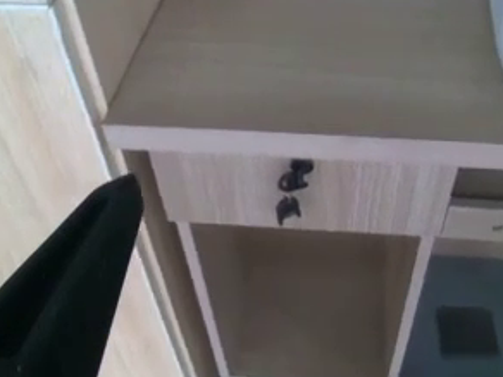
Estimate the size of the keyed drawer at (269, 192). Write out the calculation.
True size ~ 28.2 cm
Edges: (159, 186), (446, 202)
Size in pixels = sqrt((446 - 159)**2 + (202 - 186)**2) = 287 px
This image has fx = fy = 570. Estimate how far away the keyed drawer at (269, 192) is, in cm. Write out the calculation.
Depth = focal length * true size / size in pixels = 570 * 28.2 / 287 = 56.0 cm
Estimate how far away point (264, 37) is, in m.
0.57
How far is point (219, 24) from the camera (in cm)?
58.8
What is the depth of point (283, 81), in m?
0.53
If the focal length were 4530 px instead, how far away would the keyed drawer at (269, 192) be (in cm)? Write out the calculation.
Depth = focal length * true size / size in pixels = 4530 * 28.2 / 287 = 445.1 cm
